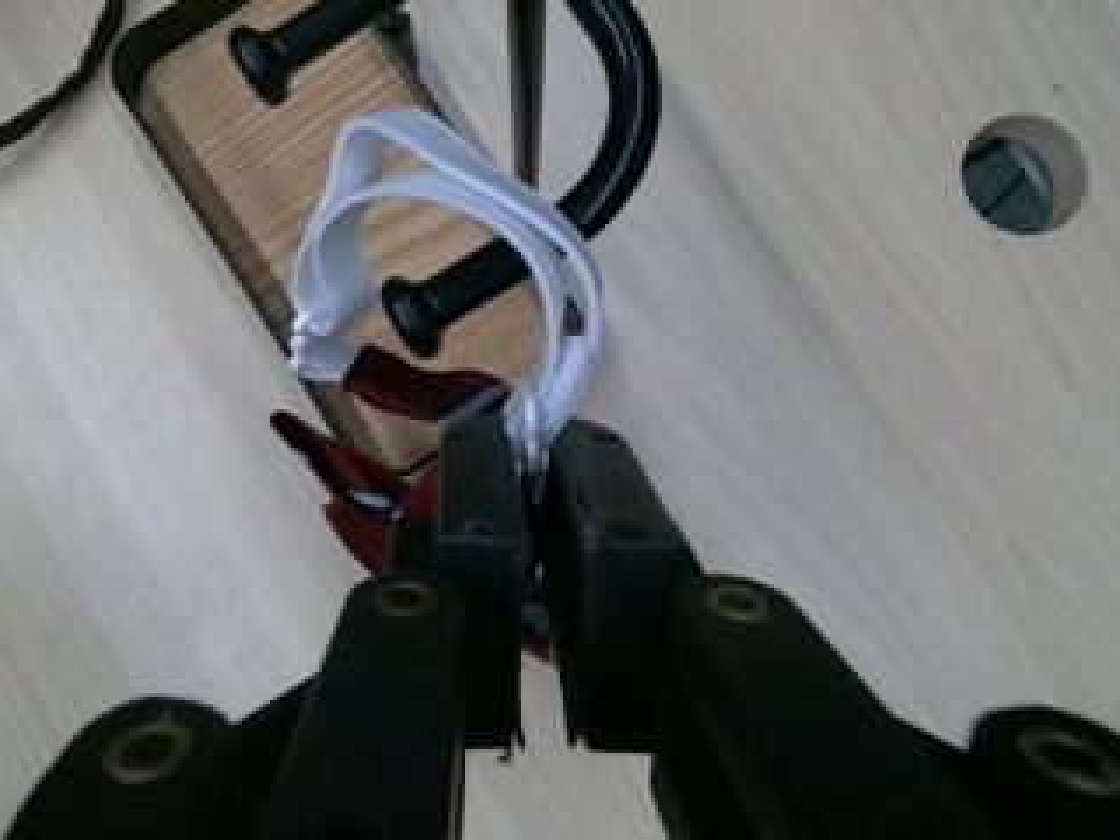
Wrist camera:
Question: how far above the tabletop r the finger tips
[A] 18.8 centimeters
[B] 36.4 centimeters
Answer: A

